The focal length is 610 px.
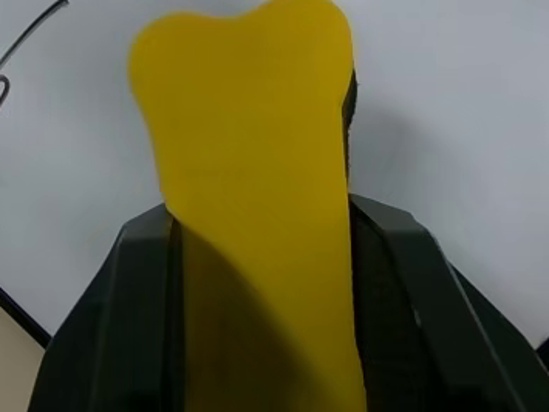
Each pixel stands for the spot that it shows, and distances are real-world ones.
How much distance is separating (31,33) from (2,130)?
0.035 m

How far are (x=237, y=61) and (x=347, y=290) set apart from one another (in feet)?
0.118

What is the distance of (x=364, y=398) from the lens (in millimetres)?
89

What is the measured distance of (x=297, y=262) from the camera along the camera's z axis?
0.088 meters

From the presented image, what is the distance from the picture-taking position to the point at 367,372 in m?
0.086

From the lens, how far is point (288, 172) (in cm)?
8.6

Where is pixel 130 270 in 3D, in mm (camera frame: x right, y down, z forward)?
(-18, 8, 76)

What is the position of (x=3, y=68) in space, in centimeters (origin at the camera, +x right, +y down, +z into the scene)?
(-8.8, -4.5, 18.9)

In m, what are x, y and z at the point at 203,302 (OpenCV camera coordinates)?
(-0.010, 0.014, 0.089)

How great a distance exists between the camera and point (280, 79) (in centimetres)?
8.7

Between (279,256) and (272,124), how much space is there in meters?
0.019

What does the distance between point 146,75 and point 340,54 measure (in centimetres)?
2.9

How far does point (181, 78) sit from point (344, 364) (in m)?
0.047

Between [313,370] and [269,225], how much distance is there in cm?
2.1

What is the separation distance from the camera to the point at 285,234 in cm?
8.8

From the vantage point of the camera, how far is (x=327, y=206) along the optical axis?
88 millimetres

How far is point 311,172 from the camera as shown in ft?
0.286

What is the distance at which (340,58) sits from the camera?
0.298ft
